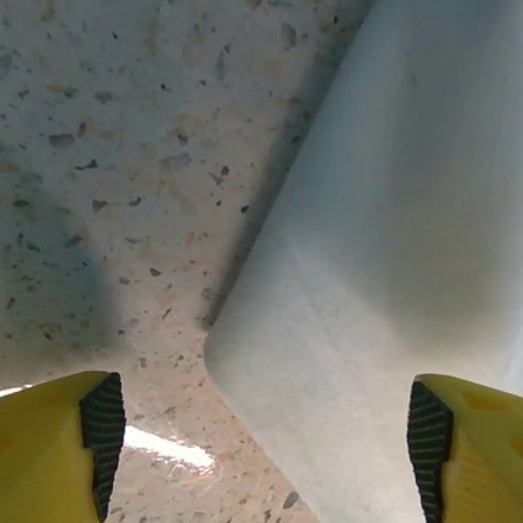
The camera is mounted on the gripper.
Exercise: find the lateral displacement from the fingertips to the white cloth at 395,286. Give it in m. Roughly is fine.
0.03 m to the right, more or less.
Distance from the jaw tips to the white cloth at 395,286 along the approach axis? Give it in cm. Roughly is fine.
Looks like 3 cm.
